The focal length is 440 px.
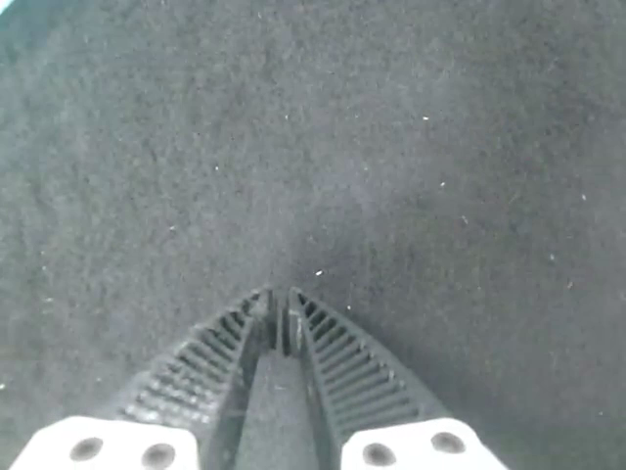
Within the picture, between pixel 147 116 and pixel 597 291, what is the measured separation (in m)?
0.15

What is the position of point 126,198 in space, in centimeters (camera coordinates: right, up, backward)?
(-5.6, 1.0, -13.7)

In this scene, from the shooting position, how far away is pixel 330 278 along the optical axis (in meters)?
0.13

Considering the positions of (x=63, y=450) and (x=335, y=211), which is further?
(x=335, y=211)

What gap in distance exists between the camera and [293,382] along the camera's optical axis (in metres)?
0.13

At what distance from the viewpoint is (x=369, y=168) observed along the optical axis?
5.37 inches

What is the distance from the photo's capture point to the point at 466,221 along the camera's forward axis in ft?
0.45

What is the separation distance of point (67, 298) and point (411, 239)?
0.349 ft

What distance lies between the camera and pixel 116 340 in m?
0.13

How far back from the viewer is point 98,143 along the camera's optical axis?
139 mm

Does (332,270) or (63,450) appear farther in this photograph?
(332,270)

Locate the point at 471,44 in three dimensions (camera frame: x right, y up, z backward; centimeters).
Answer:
(5.2, 5.9, -14.0)

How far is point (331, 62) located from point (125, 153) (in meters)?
0.07

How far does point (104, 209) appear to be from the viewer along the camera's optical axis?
13.7cm

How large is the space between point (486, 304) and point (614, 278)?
3.9cm

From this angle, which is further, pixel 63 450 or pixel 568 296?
pixel 568 296

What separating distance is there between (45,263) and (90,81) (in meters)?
0.06

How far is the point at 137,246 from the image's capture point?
5.37 inches

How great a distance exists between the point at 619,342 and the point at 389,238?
0.07 m

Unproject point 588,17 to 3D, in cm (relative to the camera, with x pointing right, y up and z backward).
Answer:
(8.8, 6.7, -13.9)

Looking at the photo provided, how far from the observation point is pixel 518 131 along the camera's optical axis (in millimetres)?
138
